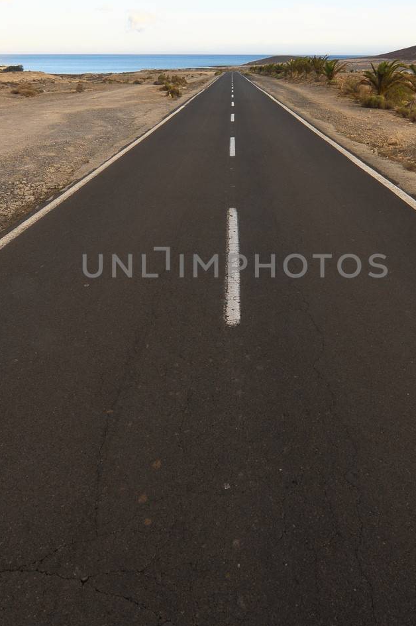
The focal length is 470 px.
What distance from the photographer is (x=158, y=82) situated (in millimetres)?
42347

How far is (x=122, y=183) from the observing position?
338 inches

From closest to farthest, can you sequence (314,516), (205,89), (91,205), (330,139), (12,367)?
(314,516) < (12,367) < (91,205) < (330,139) < (205,89)

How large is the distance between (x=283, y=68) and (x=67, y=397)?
64.3m

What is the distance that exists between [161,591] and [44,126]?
1637 cm

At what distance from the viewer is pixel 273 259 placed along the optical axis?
5.38m

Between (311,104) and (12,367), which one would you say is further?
(311,104)

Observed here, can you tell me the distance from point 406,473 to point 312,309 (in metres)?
1.89

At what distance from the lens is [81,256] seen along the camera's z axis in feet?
18.3

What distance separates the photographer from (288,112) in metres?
18.9

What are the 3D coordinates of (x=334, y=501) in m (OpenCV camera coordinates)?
(0.68, 0.99, 2.63)

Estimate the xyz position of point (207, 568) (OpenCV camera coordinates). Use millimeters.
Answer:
(2, 1176, 2365)

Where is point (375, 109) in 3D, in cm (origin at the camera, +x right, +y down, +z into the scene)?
(720, -878, 1918)

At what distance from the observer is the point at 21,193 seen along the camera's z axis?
319 inches

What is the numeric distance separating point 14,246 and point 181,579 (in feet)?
15.5

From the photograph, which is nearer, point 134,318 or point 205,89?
point 134,318

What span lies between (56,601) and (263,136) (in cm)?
1316

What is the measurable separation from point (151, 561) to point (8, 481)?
0.98 metres

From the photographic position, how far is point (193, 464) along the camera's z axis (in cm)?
287

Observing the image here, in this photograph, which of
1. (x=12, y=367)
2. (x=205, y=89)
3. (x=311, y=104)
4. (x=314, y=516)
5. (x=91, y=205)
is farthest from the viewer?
(x=205, y=89)

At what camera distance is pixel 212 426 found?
312cm

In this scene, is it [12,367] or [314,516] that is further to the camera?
[12,367]

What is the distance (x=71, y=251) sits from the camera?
5.72 metres
